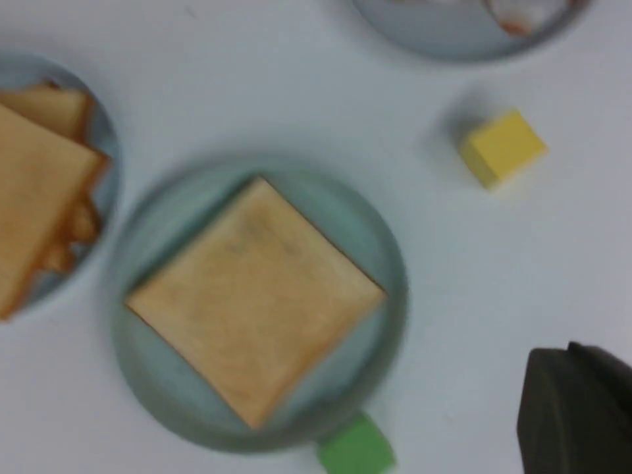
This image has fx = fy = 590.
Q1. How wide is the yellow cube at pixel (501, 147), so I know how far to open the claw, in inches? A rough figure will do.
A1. 2 in, roughly.

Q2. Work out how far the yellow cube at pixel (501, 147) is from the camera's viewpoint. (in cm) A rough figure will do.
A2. Roughly 36 cm from the viewpoint.

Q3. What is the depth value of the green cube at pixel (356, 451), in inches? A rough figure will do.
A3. Its depth is about 13 in.

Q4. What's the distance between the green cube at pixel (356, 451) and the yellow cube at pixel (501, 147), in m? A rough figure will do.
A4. About 0.20 m.

